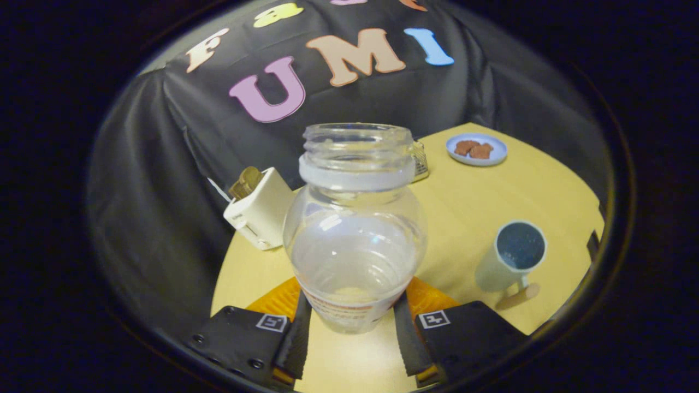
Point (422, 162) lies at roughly 411 mm from the camera.
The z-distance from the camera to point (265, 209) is 359 mm.
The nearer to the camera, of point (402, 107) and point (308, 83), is point (308, 83).
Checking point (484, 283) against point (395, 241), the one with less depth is point (395, 241).
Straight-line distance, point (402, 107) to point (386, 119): 96 mm.
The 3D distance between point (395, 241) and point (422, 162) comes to 397 mm.
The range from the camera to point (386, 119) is 672 mm.
